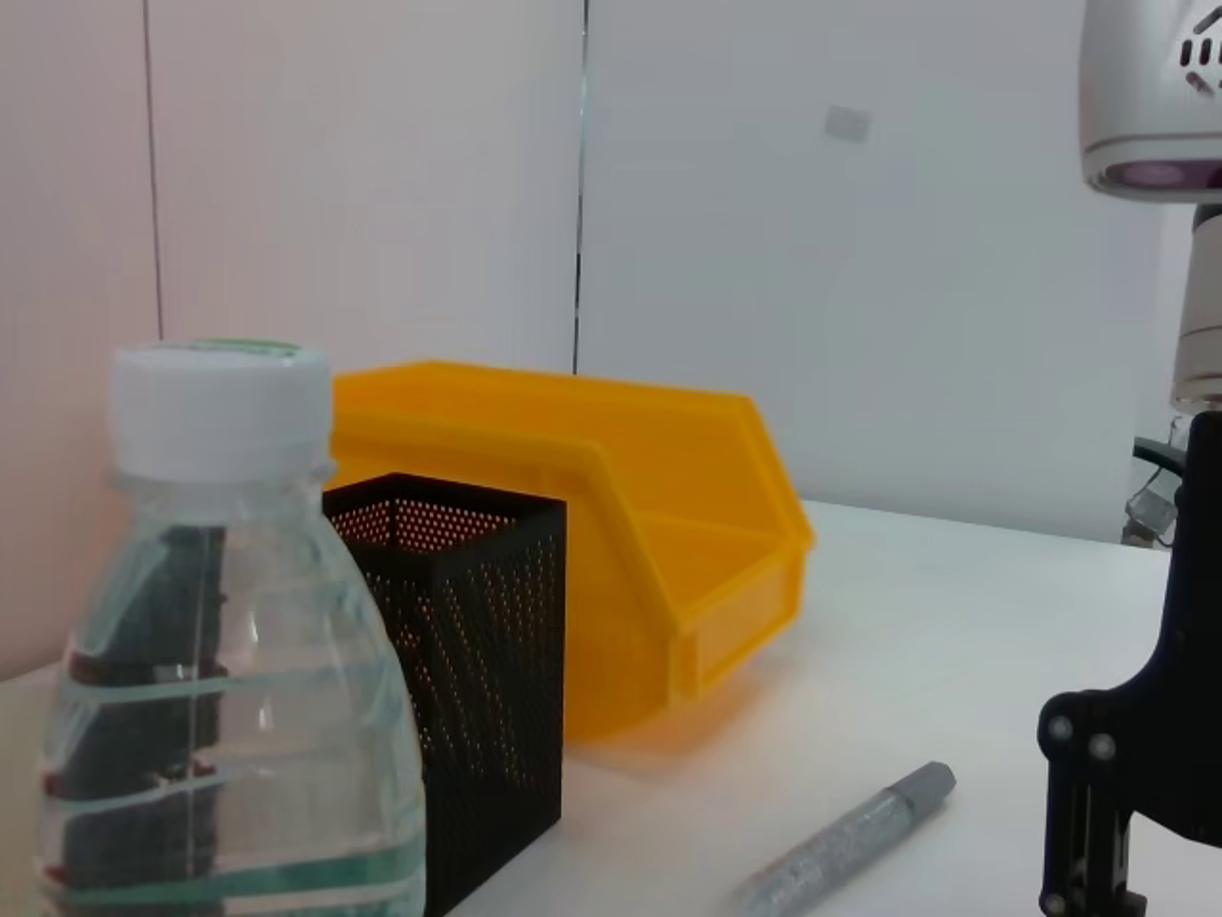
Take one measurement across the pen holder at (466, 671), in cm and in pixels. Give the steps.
Real size ≈ 12.1 cm
Edges: (437, 479), (529, 843)
Apparent size = √((529 − 437)² + (843 − 479)²) = 375 px
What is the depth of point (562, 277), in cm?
86.6
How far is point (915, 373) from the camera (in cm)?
80.0
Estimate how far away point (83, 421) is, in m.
0.517
